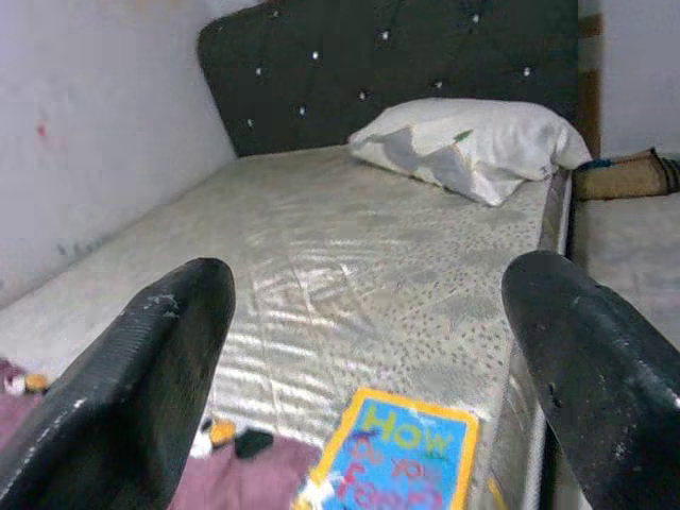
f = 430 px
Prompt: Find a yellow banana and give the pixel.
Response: not in the image

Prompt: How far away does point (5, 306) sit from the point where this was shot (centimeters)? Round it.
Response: 109

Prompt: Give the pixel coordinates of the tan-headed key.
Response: not in view

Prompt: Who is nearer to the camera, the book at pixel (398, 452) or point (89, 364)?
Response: point (89, 364)

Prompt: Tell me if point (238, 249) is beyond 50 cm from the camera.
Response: yes

